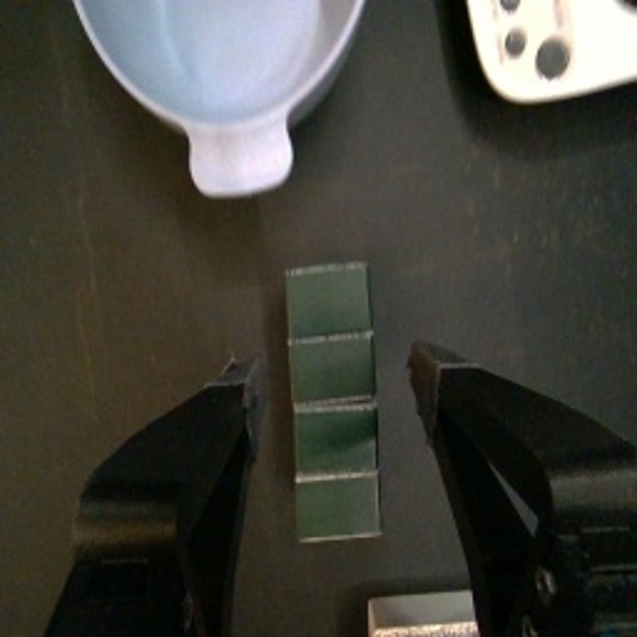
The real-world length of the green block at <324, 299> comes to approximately 0.028 metres.
